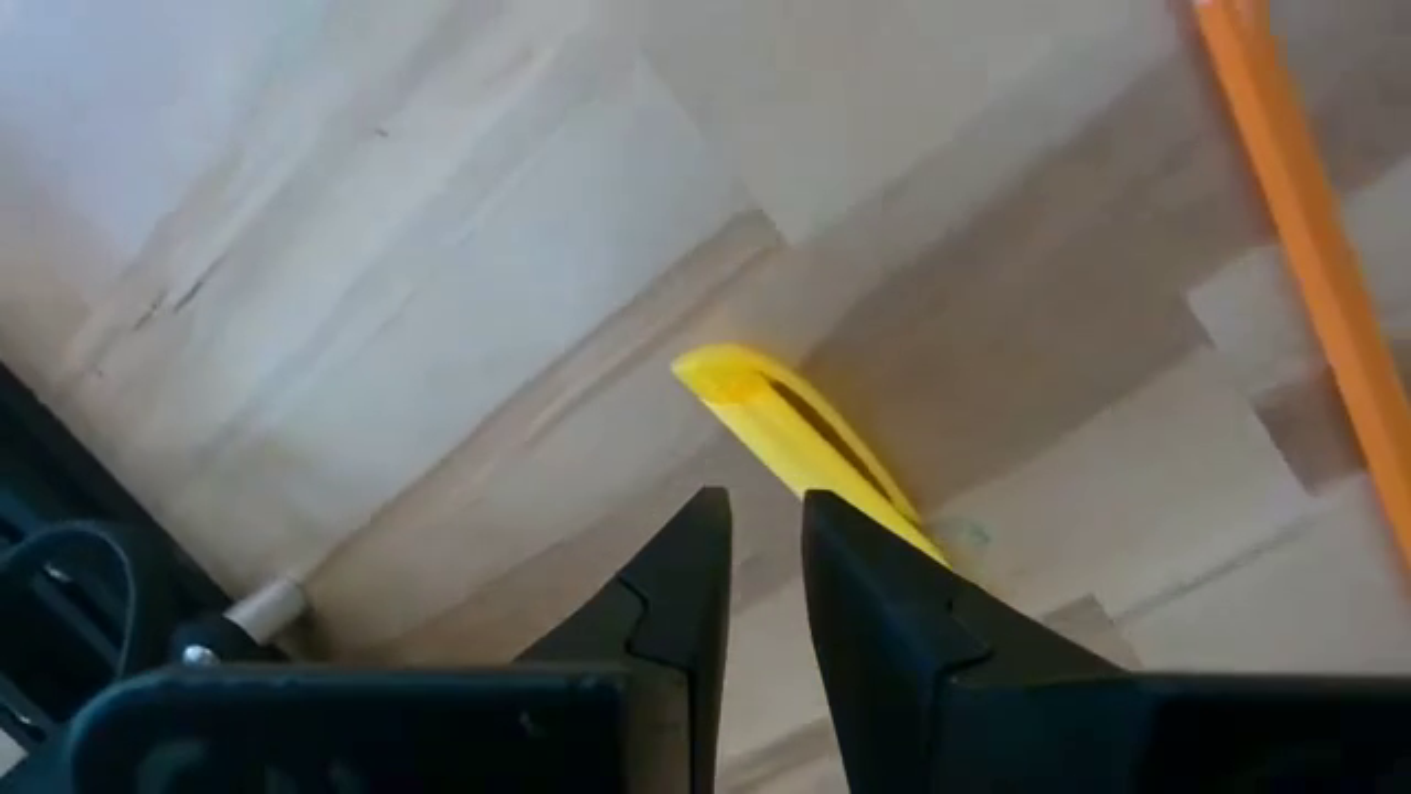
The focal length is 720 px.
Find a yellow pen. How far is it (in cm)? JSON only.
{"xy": [794, 426], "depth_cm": 13.2}
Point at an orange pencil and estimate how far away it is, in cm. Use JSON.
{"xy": [1301, 210], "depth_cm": 10.6}
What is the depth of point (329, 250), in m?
0.144
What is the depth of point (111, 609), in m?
0.175
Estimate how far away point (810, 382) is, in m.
0.133
